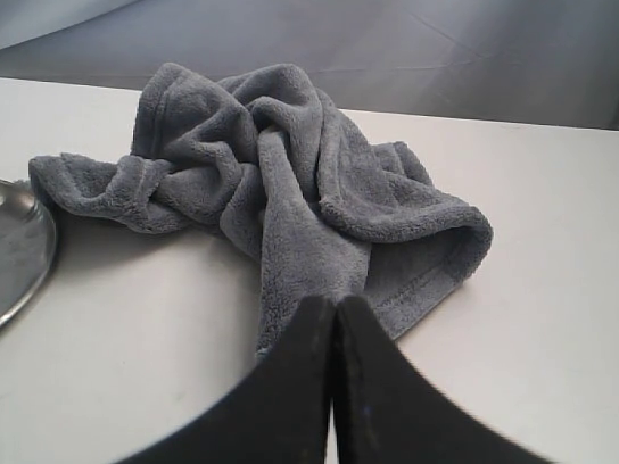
camera distance: the point at column 77, row 442 less than the point at column 116, row 39? Reply YES or NO.
YES
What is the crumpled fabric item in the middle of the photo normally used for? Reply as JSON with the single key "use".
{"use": "drying or wiping things"}
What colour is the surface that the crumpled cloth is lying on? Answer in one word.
White
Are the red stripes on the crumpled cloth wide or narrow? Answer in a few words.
No stripes; it's plain grey.
The towel at column 282, row 164 — depth? Round it.
Looks like 12 in.
Camera distance of the point at column 530, row 319? Round it.
It's about 13 in away.
the depth at the point at column 220, row 193? Round it.
That's 13 in.
